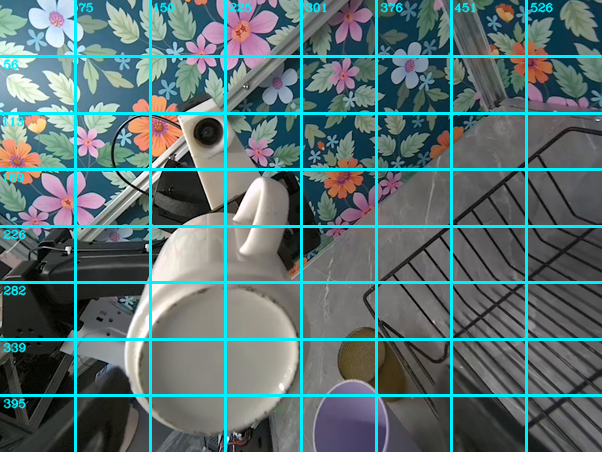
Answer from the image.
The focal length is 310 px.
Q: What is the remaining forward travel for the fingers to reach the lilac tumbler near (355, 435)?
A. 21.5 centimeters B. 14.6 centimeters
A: B
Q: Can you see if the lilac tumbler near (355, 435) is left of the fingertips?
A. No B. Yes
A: A
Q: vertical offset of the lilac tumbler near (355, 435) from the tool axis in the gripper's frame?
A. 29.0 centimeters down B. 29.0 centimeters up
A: A
